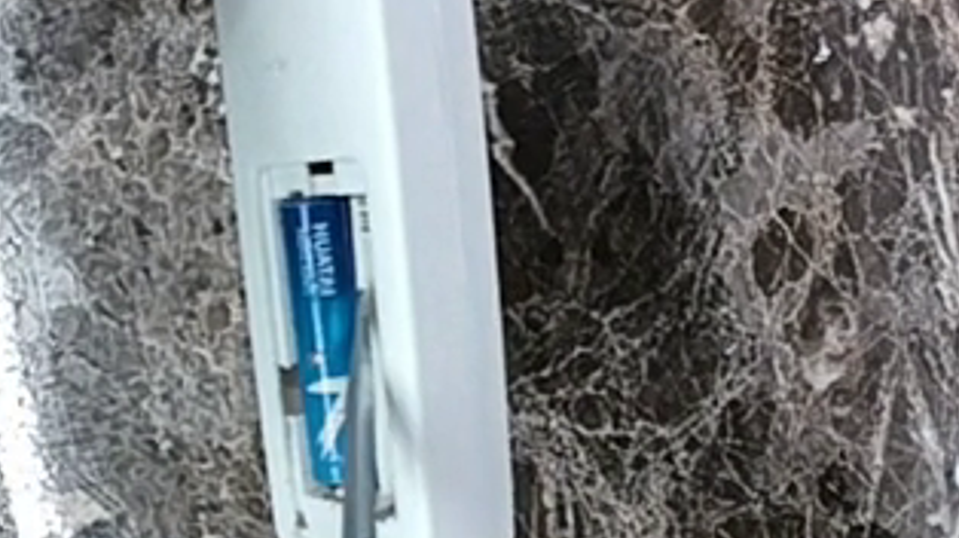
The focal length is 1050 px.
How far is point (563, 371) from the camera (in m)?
0.226
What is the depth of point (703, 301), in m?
0.223
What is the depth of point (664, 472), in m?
0.226
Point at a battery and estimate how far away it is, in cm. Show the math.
Pixel: (322, 270)
Edge pixels: (314, 195), (337, 488)
Size in the image = √((337 − 314)² + (488 − 195)²) = 294 px
Real size ≈ 4.3 cm
Distance from the camera = focal length × real size / size in the image = 1050 × 4.3 / 294 = 15.4 cm
